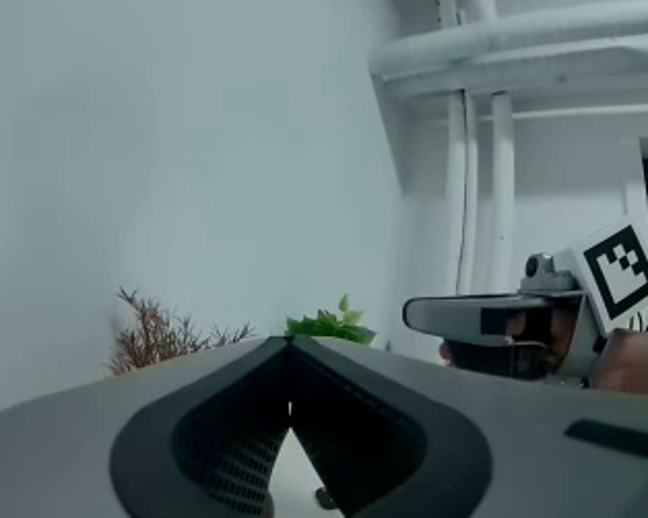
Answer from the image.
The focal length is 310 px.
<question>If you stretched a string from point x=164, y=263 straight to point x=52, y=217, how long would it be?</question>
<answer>0.213 metres</answer>
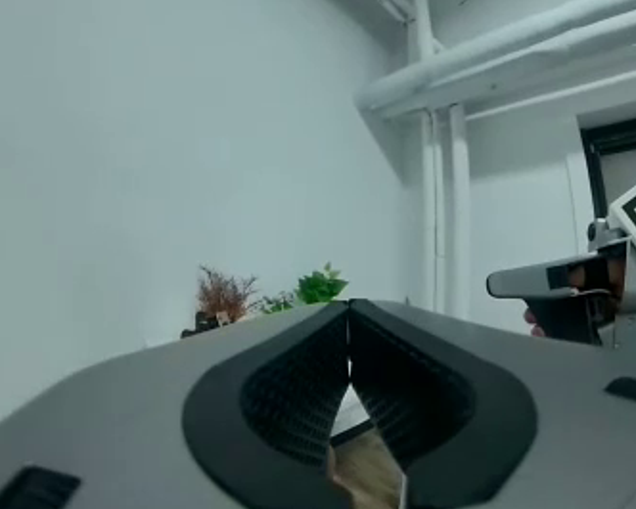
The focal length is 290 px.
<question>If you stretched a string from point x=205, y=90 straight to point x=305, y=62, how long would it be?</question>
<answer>0.616 metres</answer>
